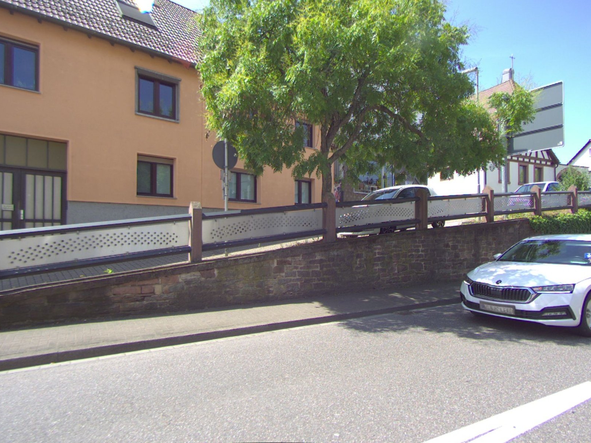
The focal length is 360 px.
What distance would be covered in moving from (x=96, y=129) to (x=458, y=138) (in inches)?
390

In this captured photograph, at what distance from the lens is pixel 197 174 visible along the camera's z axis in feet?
42.0

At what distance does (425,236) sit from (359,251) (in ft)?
7.67

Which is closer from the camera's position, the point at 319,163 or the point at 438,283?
the point at 319,163

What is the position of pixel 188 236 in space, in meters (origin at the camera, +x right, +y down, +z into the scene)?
(-2.02, 0.27, 6.77)

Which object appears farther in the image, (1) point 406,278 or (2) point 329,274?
(1) point 406,278

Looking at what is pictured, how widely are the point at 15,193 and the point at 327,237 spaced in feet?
27.5

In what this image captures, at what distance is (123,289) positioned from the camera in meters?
5.82

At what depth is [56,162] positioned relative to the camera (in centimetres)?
1009

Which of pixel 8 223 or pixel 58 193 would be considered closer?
pixel 8 223

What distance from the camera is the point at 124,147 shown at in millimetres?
11091

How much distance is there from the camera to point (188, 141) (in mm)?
12607

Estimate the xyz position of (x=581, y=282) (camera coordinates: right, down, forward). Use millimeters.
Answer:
(4155, 852, 5518)

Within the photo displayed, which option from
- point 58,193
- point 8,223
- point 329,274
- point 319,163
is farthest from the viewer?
point 58,193

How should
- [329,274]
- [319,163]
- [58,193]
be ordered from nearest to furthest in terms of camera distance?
[319,163]
[329,274]
[58,193]

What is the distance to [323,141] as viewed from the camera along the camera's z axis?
8.60 meters

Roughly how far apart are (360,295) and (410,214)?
11.1 feet

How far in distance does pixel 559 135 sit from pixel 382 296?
8745mm

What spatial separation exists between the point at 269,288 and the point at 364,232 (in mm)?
4100

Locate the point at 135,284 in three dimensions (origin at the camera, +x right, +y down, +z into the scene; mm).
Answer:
(-2675, 1010, 5925)

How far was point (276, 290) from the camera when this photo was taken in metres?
7.42

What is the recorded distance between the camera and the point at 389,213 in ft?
34.9

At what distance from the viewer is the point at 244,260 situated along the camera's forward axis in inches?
275
